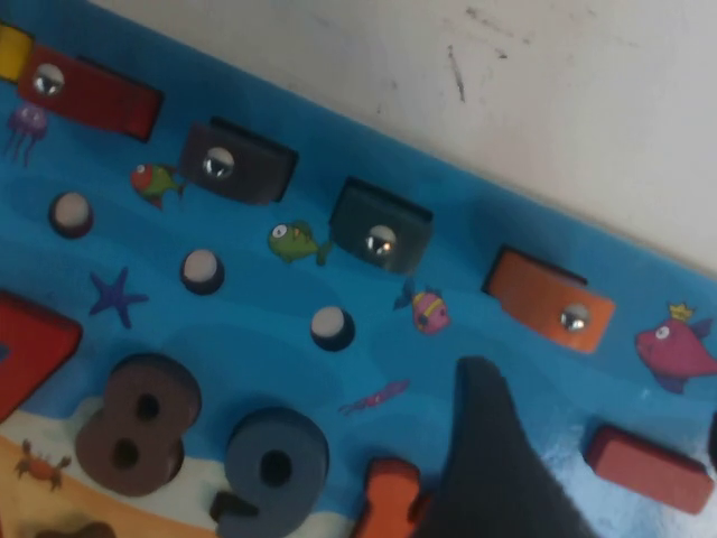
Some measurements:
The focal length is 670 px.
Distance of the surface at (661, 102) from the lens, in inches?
~7.1 in
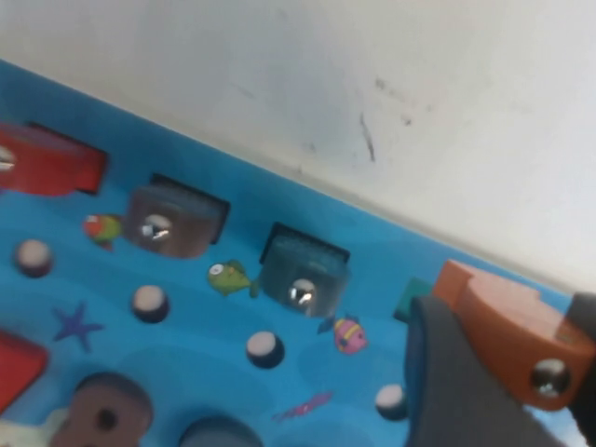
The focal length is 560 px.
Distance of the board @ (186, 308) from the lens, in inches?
~7.2 in
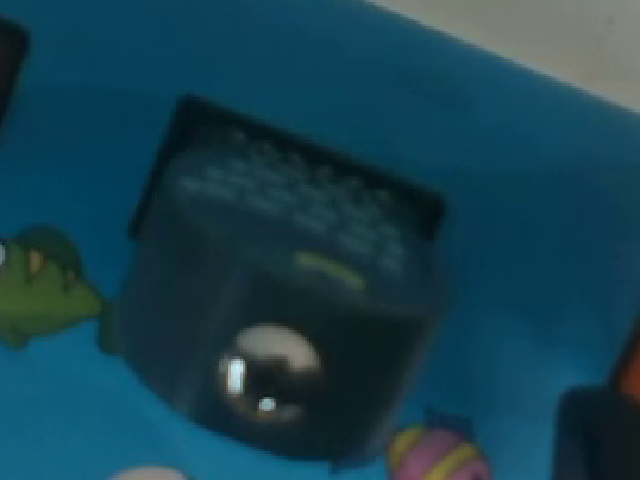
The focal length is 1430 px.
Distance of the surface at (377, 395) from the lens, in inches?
~4.0 in
